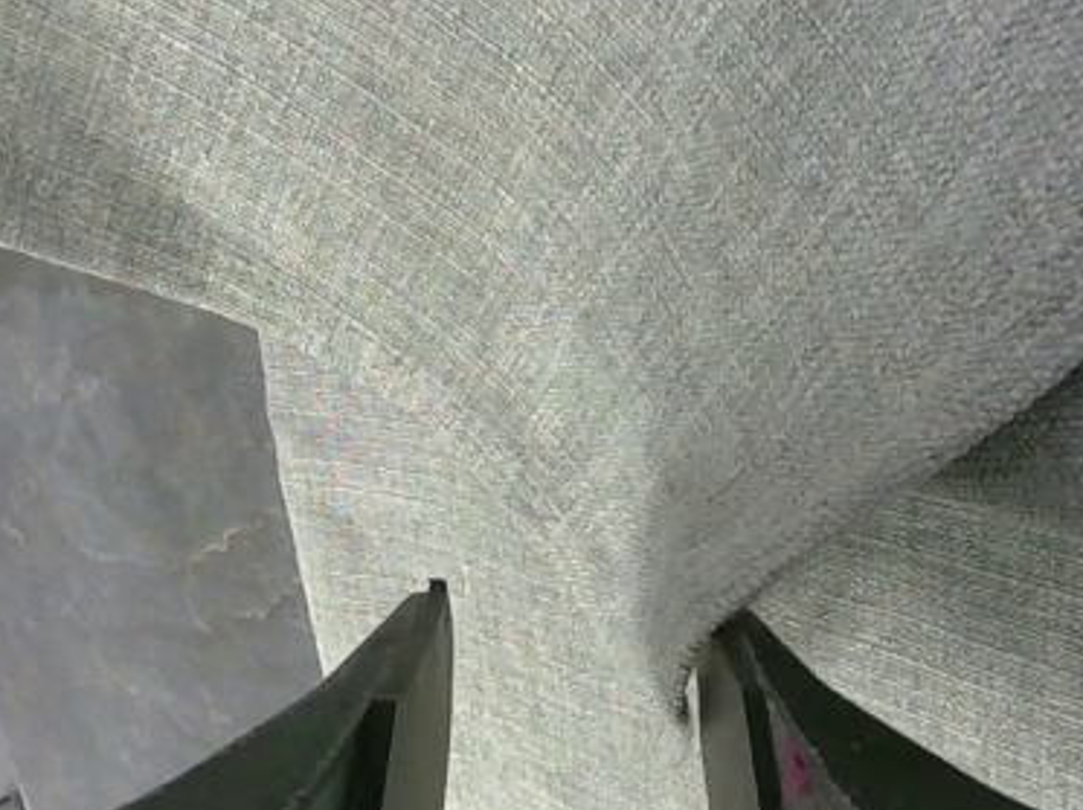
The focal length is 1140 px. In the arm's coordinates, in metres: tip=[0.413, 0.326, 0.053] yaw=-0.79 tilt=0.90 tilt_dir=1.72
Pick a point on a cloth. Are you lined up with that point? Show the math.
Cloth: pixel (663, 146)
Spot straight below the gripper: (711, 552)
Gap right in the image ≈ -0.012 m
Gap up in the image ≈ 0.057 m
Image right, in the arm's axes = (cos(yaw), sin(yaw)) = (cos(-0.79), sin(-0.79)) = (0.704, -0.710)
Image up, in the arm's axes = (-sin(yaw), cos(yaw)) = (0.710, 0.704)
Move = gap right · image right + gap up · image up = -0.012 · (0.704, -0.710) + 0.057 · (0.710, 0.704) = (0.032, 0.049) m
New position = tip + move = (0.413, 0.326) + (0.032, 0.049) = (0.445, 0.375) m
Length of the move = √(0.032² + 0.049²) = 0.059 m
Lined up (within 0.02 m)? 0.059 ≥ 0.02, so no
